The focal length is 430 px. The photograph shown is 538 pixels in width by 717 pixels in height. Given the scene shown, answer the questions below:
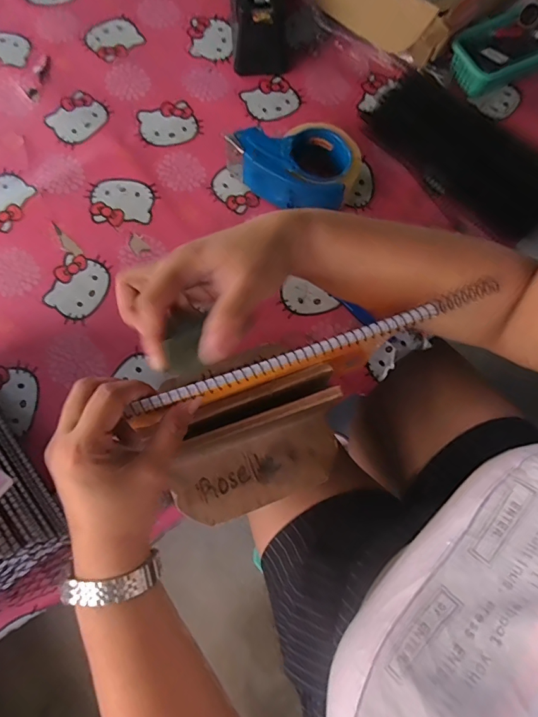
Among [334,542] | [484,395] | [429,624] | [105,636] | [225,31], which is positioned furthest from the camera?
[225,31]

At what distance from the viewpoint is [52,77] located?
0.609 metres

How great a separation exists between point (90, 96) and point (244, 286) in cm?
52.5

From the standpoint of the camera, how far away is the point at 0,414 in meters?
0.486

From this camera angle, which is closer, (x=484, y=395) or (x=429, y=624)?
(x=429, y=624)

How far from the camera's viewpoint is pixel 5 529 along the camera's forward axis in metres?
0.349

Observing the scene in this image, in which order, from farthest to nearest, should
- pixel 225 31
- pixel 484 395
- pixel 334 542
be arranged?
1. pixel 225 31
2. pixel 484 395
3. pixel 334 542

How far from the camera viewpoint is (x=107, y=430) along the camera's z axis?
0.862ft

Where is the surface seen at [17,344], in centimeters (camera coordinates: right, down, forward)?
(-30.1, -1.6, 50.9)

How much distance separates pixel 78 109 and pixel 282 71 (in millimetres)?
300

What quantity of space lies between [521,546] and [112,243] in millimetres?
526

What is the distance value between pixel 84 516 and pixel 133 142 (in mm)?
520

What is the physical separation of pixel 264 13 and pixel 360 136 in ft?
0.636

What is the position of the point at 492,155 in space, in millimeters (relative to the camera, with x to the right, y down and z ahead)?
(303, -275, 577)

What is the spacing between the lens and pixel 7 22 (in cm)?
63.0

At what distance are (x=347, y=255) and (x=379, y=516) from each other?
12.34 inches

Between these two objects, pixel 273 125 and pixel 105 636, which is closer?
pixel 105 636

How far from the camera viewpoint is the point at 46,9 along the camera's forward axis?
64.2cm

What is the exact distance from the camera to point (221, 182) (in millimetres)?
580

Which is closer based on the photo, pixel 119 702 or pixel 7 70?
pixel 119 702

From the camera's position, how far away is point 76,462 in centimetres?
25.2

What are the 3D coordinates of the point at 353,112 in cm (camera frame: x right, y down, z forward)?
(12.2, -35.5, 61.3)

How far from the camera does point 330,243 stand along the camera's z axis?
0.316 meters
